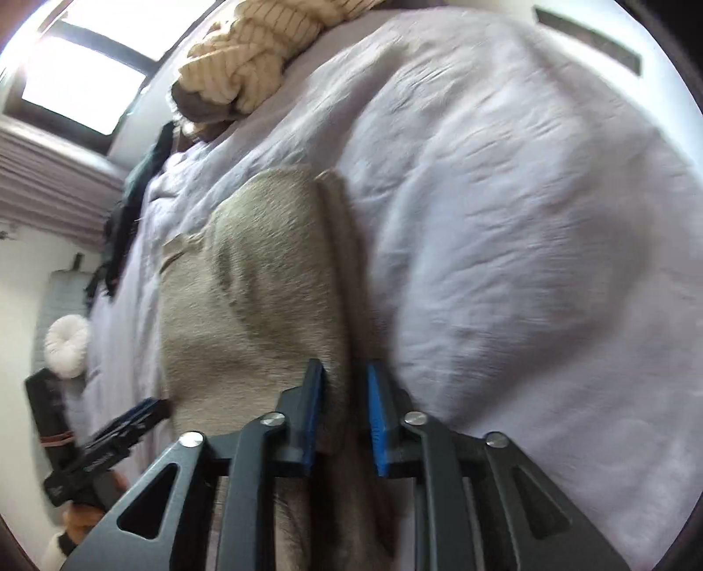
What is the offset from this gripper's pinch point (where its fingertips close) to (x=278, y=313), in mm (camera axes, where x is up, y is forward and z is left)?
(30, 1, 33)

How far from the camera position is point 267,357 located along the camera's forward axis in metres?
0.131

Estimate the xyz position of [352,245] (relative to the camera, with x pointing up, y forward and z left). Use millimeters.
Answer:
(29, 144, -4)

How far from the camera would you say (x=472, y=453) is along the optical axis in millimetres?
61

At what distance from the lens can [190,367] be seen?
16.4 centimetres

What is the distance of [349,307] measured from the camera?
130 mm

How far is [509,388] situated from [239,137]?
384 mm

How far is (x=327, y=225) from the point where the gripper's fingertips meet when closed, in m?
0.076

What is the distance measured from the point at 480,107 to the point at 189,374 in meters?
0.255

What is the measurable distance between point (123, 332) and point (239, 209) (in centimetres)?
55.4

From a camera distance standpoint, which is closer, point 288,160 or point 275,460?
point 275,460

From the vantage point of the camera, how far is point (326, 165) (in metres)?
0.180

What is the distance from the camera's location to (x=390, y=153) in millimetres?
145

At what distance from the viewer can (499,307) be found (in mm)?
93

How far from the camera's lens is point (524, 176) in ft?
0.299

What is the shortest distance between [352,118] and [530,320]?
0.600 feet

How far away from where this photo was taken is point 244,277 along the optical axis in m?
0.148

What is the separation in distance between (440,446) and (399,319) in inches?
2.74

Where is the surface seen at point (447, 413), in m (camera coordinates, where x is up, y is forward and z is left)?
(-0.049, 0.103, -0.044)

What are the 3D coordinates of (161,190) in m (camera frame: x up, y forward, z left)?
(0.274, 0.524, 0.460)

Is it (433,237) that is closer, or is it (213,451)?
(213,451)

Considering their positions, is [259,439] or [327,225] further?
[327,225]

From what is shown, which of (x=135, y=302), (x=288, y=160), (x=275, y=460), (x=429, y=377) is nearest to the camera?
(x=275, y=460)

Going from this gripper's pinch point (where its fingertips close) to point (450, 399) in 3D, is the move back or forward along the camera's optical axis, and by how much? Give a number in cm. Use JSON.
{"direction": "back", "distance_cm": 2.7}

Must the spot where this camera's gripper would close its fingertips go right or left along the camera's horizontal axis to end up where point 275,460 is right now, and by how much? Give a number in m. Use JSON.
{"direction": "left", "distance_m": 0.020}

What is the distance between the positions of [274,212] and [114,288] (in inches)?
32.77

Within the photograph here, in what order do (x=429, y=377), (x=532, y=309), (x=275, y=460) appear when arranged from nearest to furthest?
1. (x=275, y=460)
2. (x=532, y=309)
3. (x=429, y=377)
